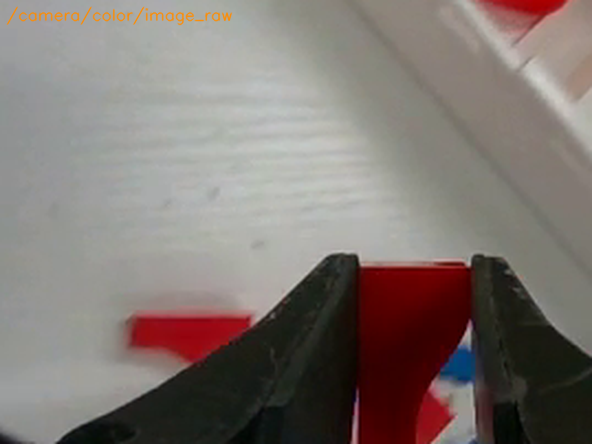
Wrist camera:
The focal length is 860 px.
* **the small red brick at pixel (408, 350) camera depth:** 141 millimeters
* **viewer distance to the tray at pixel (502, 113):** 254 millimeters
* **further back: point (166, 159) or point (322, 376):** point (166, 159)
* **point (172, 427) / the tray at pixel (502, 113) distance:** 196 millimeters
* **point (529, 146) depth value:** 257 millimeters
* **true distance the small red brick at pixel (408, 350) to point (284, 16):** 159 millimeters
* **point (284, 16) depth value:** 273 millimeters
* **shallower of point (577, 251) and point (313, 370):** point (313, 370)
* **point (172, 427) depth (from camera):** 79 millimeters
